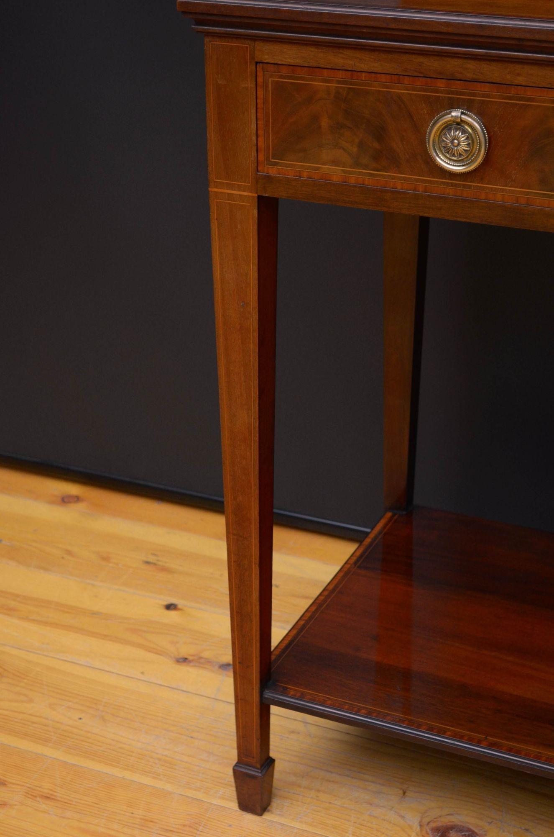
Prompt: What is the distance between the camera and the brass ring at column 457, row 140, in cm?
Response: Depth: 114.3 centimeters.

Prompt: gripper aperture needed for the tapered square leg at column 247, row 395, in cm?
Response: Approximately 4.1 centimeters.

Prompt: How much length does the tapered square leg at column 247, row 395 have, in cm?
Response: close to 67.4 centimeters

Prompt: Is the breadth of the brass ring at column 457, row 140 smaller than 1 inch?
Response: No.

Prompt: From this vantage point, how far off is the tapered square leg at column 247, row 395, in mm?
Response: Around 1310 millimeters.

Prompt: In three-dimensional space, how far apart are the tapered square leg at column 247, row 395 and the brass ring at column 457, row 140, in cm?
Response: I'd say 30.4 centimeters.

